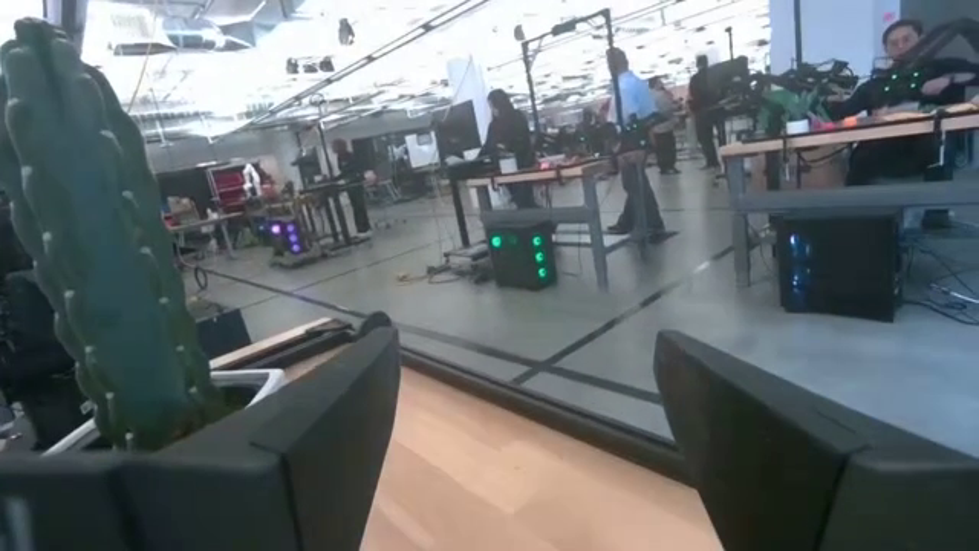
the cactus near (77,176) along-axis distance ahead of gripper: 5.7 inches
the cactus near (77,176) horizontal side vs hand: left
